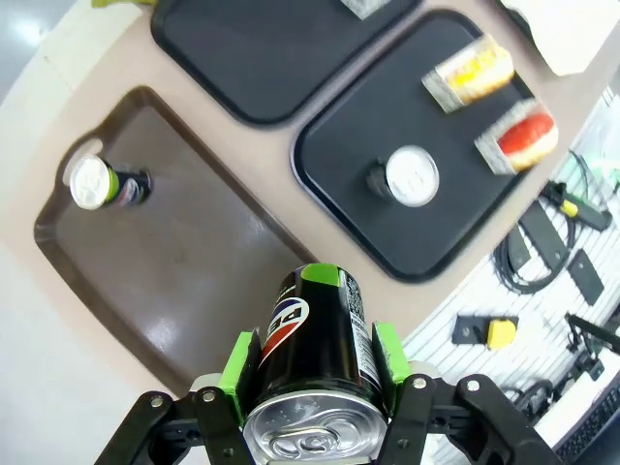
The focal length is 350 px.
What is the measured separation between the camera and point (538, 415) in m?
0.650

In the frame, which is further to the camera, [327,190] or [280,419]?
[327,190]

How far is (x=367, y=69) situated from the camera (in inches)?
16.37

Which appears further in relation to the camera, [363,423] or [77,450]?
[77,450]

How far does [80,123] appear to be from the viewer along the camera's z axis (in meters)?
0.411

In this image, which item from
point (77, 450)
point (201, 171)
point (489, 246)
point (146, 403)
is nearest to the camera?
point (146, 403)

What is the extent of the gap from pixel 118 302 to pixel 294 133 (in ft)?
1.119

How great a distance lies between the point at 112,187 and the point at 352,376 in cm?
30.8

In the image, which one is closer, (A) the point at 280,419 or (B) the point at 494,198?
(A) the point at 280,419

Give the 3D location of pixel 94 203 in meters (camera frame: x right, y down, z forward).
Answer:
(-0.218, -0.033, 0.310)

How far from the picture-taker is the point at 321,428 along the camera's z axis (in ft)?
0.366

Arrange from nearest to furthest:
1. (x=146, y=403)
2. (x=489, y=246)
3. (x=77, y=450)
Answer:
1. (x=146, y=403)
2. (x=489, y=246)
3. (x=77, y=450)

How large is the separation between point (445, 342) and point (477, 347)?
80 millimetres

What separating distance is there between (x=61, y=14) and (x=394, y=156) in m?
0.567

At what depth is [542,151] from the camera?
0.351 m

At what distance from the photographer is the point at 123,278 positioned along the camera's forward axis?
1.458 feet

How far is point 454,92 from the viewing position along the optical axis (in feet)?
1.210

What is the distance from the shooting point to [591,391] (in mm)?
628

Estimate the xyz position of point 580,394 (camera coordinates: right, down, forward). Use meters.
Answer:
(0.686, 0.399, 0.630)

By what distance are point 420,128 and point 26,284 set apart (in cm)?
65.2

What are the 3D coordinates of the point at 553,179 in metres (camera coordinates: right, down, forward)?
(0.505, -0.118, 0.598)

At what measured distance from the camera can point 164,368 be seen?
46.1cm

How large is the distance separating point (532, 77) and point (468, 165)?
0.192 meters
